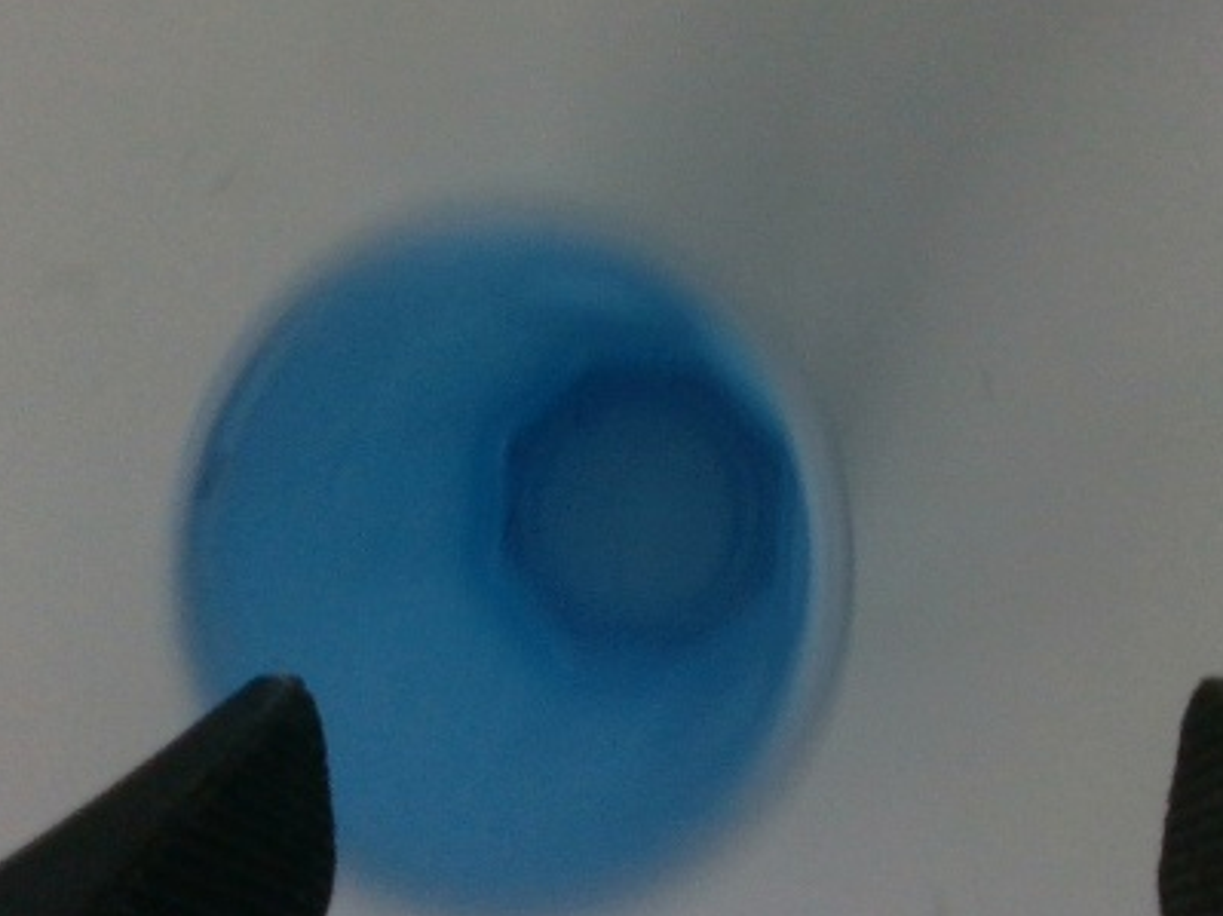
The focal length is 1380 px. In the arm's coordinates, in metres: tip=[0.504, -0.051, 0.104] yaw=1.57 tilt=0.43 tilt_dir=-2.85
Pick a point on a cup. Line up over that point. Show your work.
Cup: at (522, 605)
Where the gripper would land: (792, 674)
Offset right in the picture ≈ -0.043 m
Offset up in the picture ≈ 0.010 m
Picture right, in the arm's axes = (cos(yaw), sin(yaw)) = (cos(1.57), sin(1.57)) = (0.001, 1.000)
Picture up, in the arm's axes = (-sin(yaw), cos(yaw)) = (-1.000, 0.001)
Move = offset right × picture right + offset up × picture up = -0.043 × (0.001, 1.000) + 0.010 × (-1.000, 0.001) = (-0.010, -0.043) m
New position = tip + move = (0.504, -0.051) + (-0.010, -0.043) = (0.494, -0.094) m
Length of the move = √((-0.010)² + (-0.043)²) = 0.044 m
Already lined up (within 0.02 m)? 0.044 ≥ 0.02, so no
